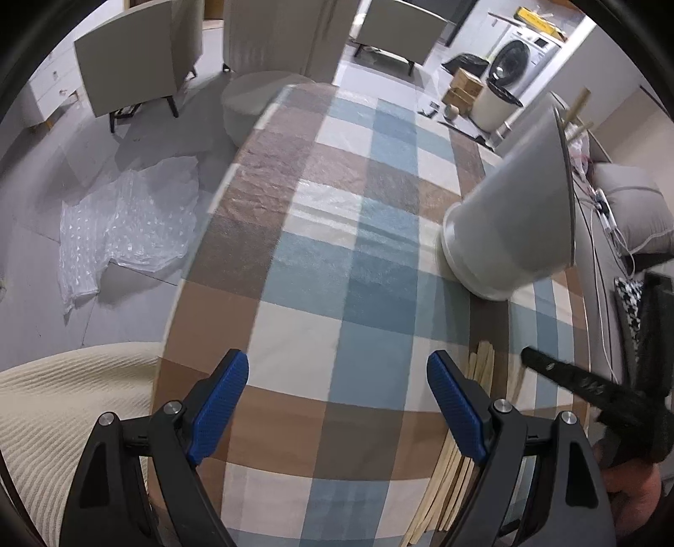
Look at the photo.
Along the camera's viewing axis, point (516, 274) is 7 inches out.
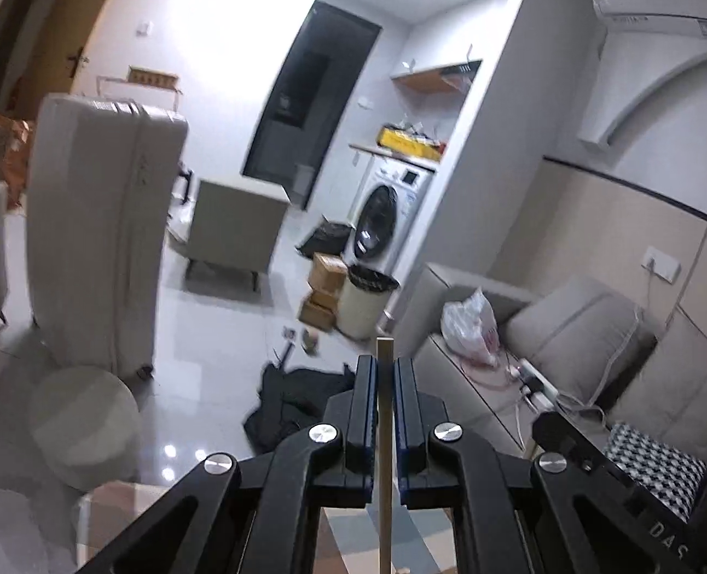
Along the camera's viewing axis, point (405, 381) is 4 inches out.
